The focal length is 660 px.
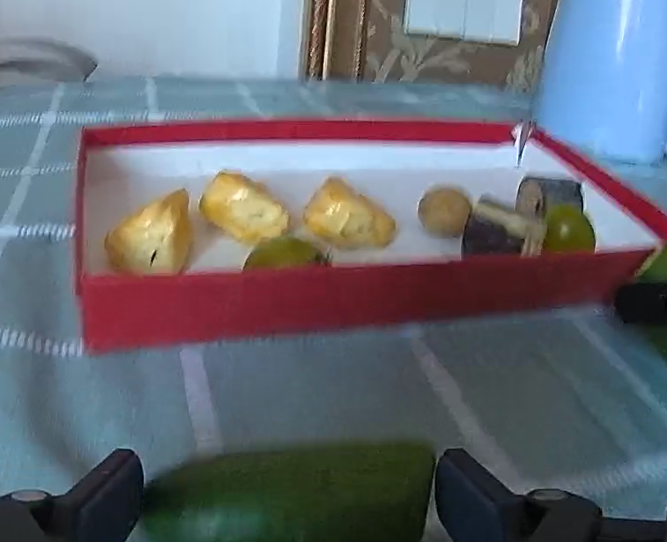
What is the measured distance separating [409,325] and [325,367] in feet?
0.16

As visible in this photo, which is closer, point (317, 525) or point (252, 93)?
point (317, 525)

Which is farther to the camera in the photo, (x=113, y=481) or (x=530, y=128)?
(x=530, y=128)

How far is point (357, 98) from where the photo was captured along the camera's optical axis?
2.211ft

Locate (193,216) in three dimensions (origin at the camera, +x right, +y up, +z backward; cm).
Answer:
(-7.5, 3.0, -35.0)

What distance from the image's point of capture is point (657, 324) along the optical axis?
0.854 ft

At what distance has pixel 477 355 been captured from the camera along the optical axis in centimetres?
27.0

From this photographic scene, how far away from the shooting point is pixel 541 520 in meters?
0.10

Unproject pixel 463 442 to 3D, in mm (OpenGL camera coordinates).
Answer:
(46, -59, -220)

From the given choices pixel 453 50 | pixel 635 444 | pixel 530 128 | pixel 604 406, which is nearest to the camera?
pixel 635 444

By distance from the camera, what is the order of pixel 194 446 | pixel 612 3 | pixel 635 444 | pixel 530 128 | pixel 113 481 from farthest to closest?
pixel 612 3 → pixel 530 128 → pixel 635 444 → pixel 194 446 → pixel 113 481

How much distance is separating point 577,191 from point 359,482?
293mm

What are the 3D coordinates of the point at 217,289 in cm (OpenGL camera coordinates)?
(-4.3, -0.7, -23.9)

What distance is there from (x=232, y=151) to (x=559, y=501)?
1.139 ft

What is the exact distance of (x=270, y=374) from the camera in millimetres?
243

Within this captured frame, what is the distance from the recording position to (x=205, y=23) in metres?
0.82

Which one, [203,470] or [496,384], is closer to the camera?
[203,470]

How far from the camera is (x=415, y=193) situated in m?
0.41

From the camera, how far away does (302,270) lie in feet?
0.81

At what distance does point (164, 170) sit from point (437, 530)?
0.29m

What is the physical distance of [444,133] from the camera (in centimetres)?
46.1

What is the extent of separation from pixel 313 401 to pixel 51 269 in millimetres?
146

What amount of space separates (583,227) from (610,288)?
41 millimetres
